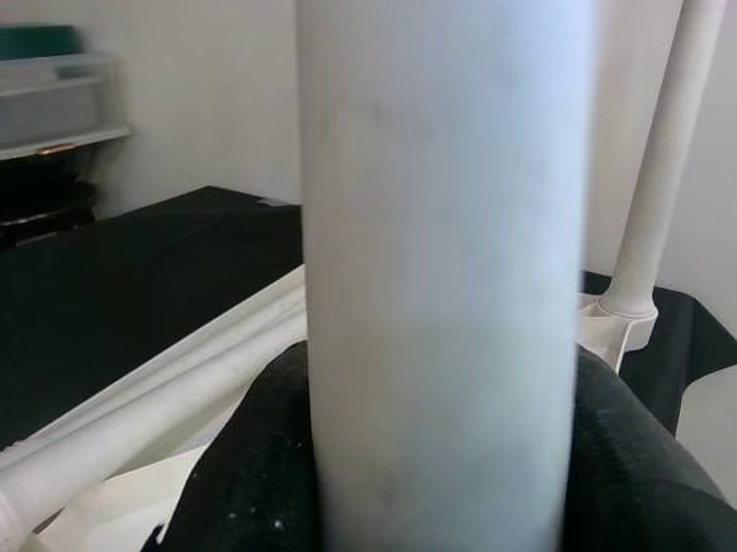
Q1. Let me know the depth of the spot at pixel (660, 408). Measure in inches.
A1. about 18.0 in

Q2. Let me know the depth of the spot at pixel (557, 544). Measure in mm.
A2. about 61 mm

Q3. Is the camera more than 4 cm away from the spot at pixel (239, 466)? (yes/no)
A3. yes

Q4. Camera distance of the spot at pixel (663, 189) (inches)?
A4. about 18.6 in

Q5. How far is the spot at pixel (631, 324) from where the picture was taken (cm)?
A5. about 51.3 cm

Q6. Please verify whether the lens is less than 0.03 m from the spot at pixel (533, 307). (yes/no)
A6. no

